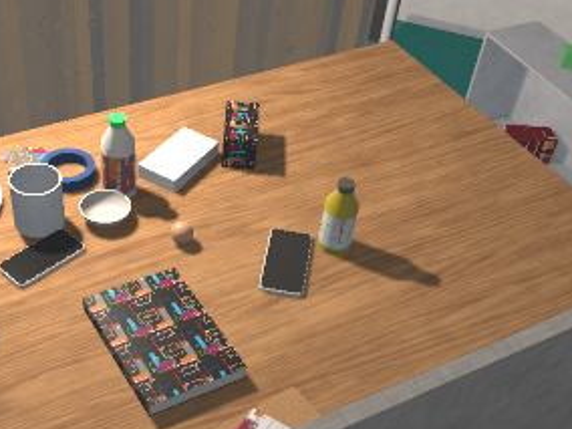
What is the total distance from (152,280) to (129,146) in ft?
0.885

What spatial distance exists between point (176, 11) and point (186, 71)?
15.6 centimetres

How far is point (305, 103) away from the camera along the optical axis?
195.6cm

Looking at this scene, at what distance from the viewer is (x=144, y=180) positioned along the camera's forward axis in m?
1.697

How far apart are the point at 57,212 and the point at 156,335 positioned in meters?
0.324

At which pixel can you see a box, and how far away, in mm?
(240, 135), 1717 mm

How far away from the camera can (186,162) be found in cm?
170.5

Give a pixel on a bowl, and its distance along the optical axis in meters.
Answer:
(105, 208), 1.615 meters

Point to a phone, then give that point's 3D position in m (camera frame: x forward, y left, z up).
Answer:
(41, 258), at (1.490, 0.421, -0.074)

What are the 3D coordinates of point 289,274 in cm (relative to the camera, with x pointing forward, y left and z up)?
(152.9, -0.5, -10.4)

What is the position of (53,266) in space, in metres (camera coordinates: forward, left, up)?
(1.480, 0.398, -0.087)

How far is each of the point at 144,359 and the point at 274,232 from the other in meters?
0.396

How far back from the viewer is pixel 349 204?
60.21 inches

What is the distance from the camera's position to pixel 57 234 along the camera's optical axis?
1.541 meters

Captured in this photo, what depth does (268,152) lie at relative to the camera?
1.809 meters

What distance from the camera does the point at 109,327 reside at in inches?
53.71

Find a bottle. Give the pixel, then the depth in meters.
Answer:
(117, 156), 1.577 meters

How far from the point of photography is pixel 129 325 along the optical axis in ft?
4.503
